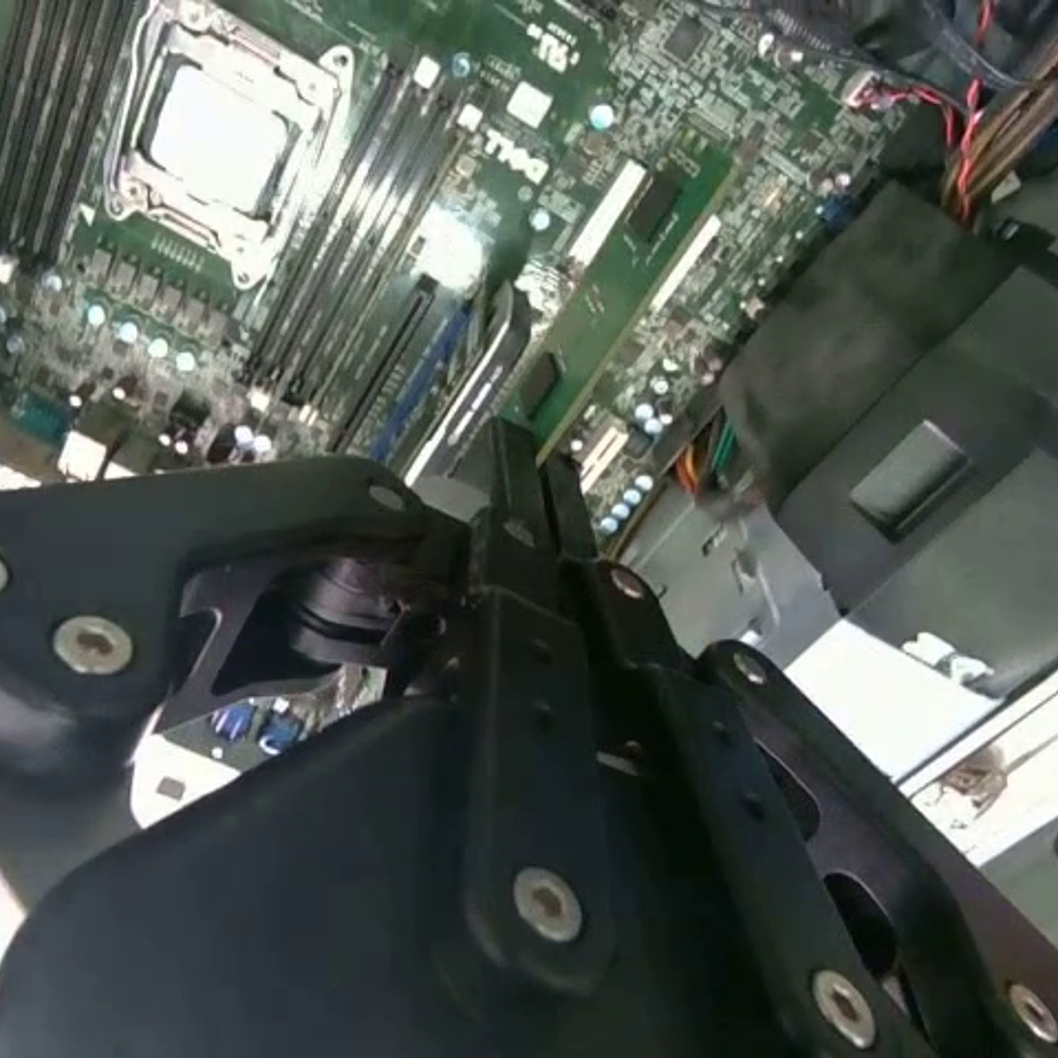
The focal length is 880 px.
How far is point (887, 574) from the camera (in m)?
0.248
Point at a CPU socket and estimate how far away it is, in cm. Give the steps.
Location: (232, 120)
Edges: (119, 112), (323, 177)
Size in the image = √((323 − 119)² + (177 − 112)²) = 214 px
True size ≈ 7.9 cm
Distance = focal length × true size ÷ size in the image = 880 × 7.9 ÷ 214 = 32.5 cm
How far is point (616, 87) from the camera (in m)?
0.315
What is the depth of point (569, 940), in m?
0.062
